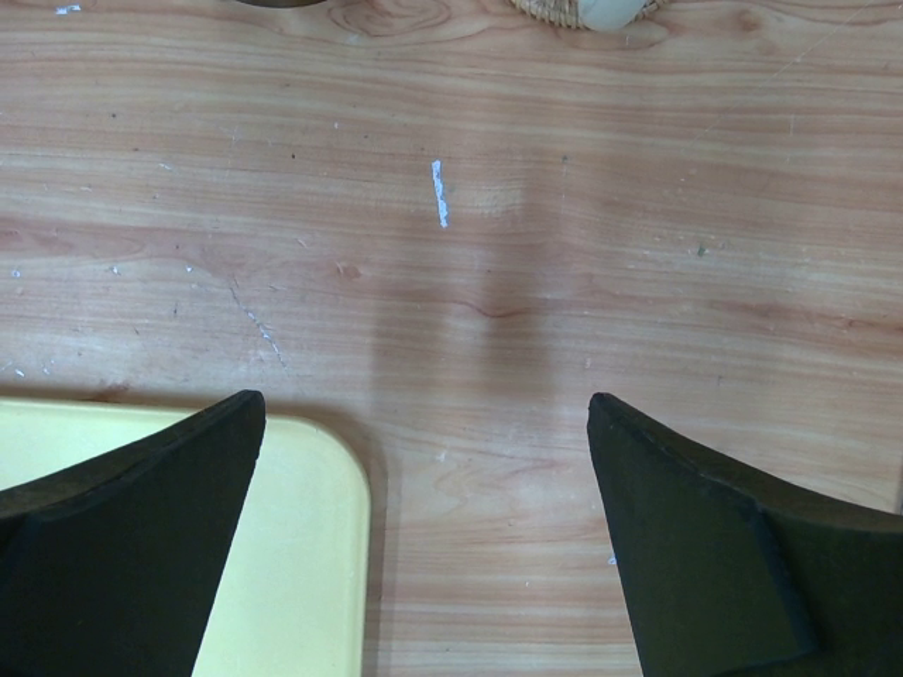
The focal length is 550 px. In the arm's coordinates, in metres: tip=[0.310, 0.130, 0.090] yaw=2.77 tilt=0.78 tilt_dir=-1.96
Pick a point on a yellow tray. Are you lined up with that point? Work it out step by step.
Yellow tray: pixel (287, 617)
Going straight down, the gripper lands at: (427, 366)
Error right in the picture ≈ -0.060 m
Error up in the picture ≈ -0.108 m
Picture right, in the arm's axes = (cos(yaw), sin(yaw)) = (cos(2.77), sin(2.77)) = (-0.932, 0.363)
Picture up, in the arm's axes = (-sin(yaw), cos(yaw)) = (-0.363, -0.932)
Move = error right × picture right + error up × picture up = -0.060 × (-0.932, 0.363) + (-0.108) × (-0.363, -0.932) = (0.095, 0.079) m
Target = tip + move = (0.310, 0.130) + (0.095, 0.079) = (0.405, 0.209) m
Length of the move = √(0.095² + 0.079²) = 0.124 m
Lined up (within 0.02 m)? 0.124 ≥ 0.02, so no
